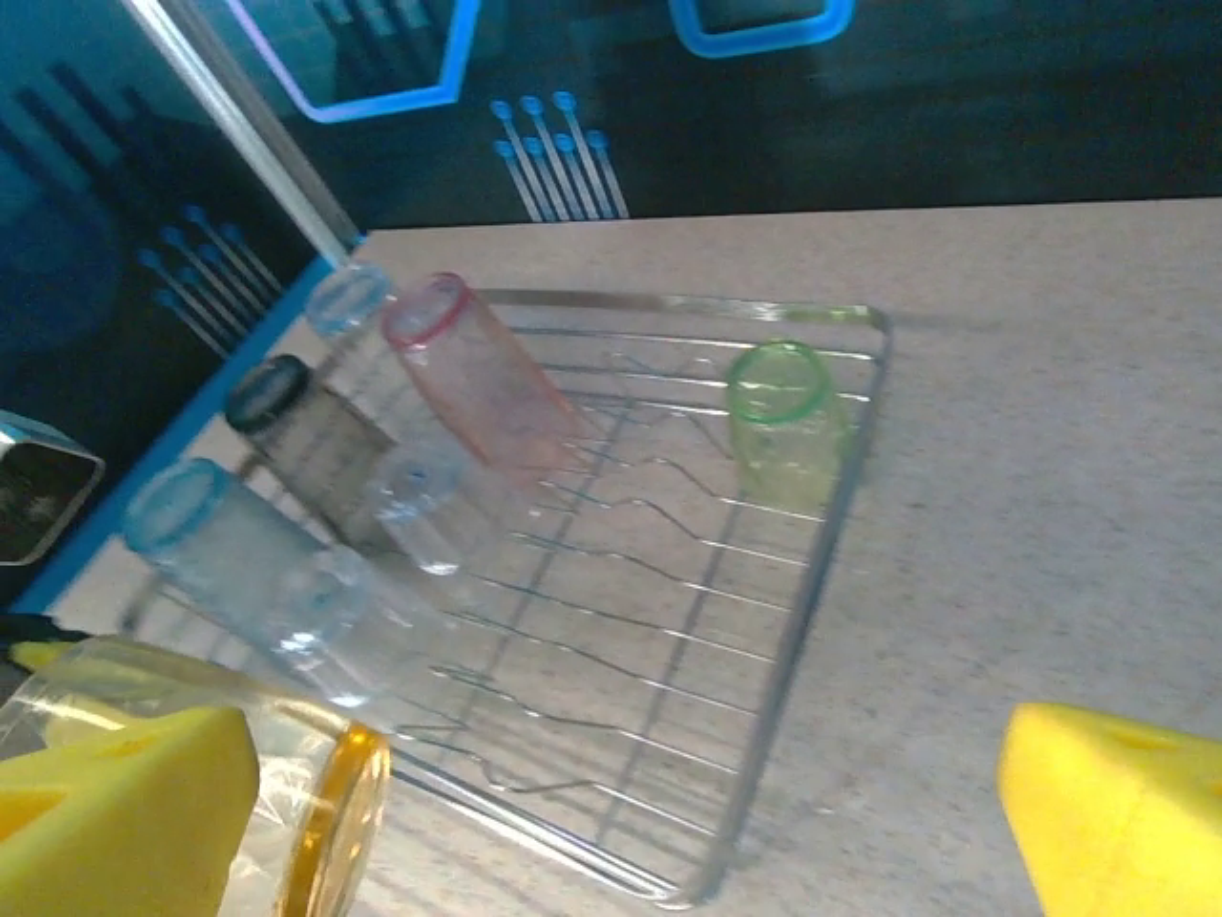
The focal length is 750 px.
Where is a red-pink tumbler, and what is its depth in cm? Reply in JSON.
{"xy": [476, 375], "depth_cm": 46.0}
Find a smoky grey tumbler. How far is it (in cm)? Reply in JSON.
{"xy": [306, 423], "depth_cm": 46.2}
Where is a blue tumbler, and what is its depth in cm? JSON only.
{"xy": [220, 545], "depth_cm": 41.7}
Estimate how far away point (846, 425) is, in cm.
41.5
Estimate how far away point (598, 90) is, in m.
0.644
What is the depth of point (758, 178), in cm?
64.4
